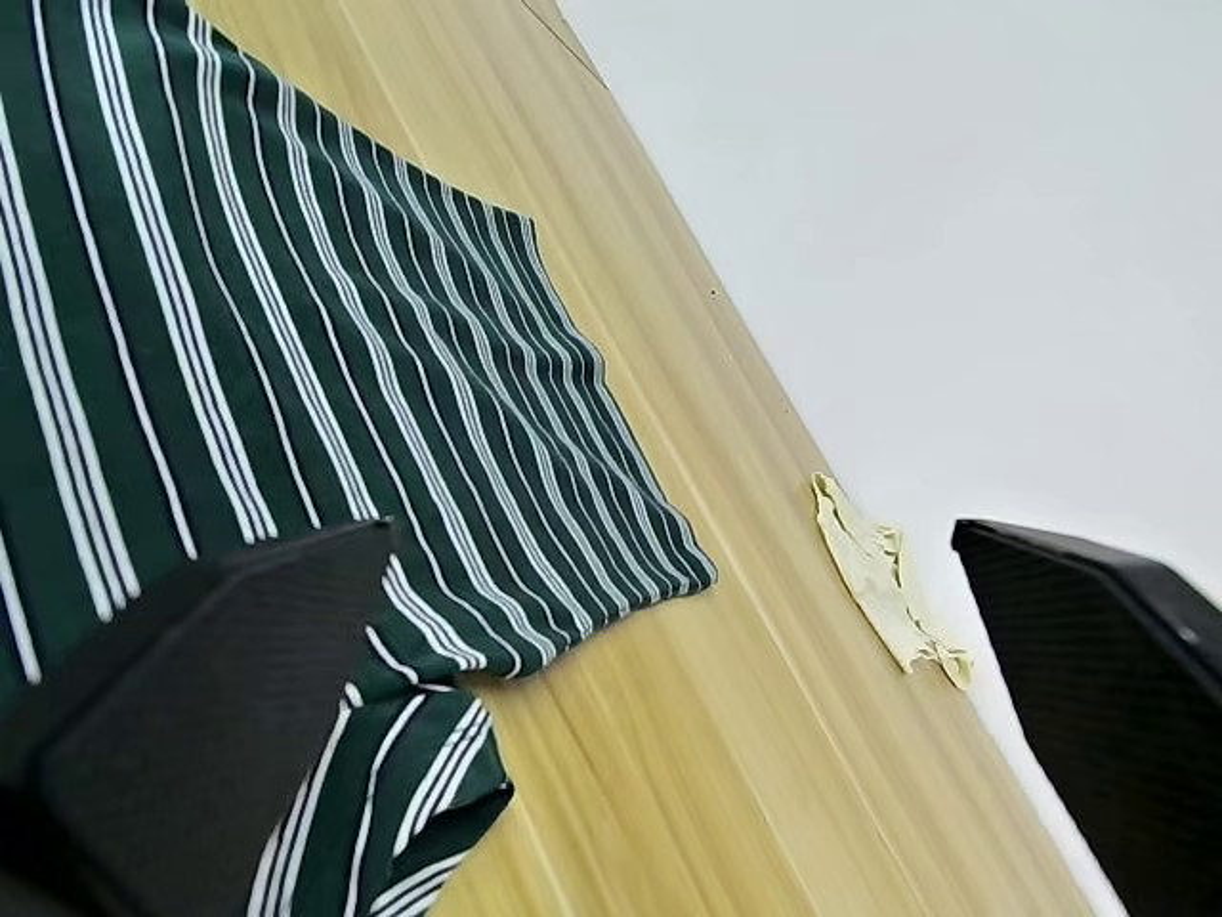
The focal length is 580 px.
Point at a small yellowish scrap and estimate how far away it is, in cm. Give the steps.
Position in the image: (881, 585)
Edges: (825, 473), (930, 662)
Size in pixels = √((930 - 825)² + (662 - 473)²) = 216 px
Physical size ≈ 23.2 cm
Depth = focal length · physical size / size in pixels = 580 · 23.2 / 216 = 62.3 cm
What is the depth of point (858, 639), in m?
0.524
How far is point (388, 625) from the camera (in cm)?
17.7
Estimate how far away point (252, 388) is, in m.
0.183
